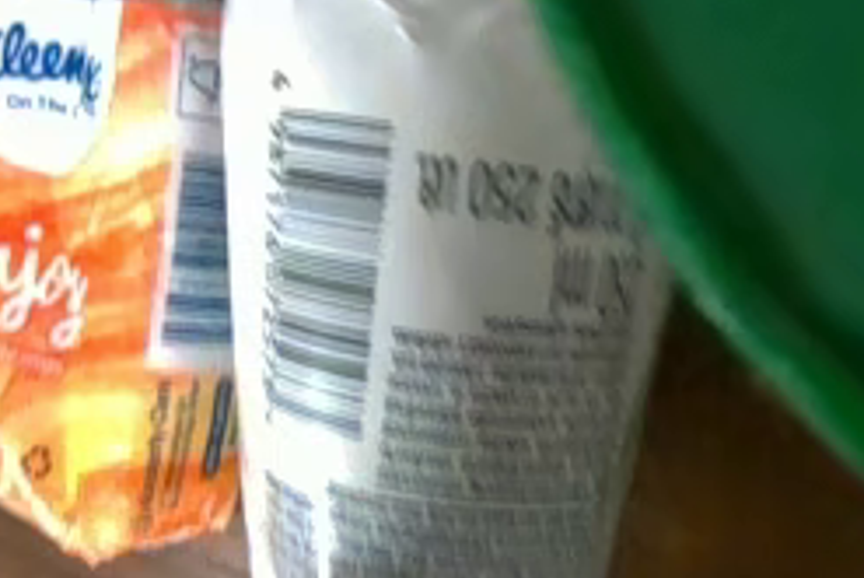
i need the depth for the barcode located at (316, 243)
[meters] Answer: 0.092 meters
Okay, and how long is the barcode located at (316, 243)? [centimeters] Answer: 2.5 centimeters
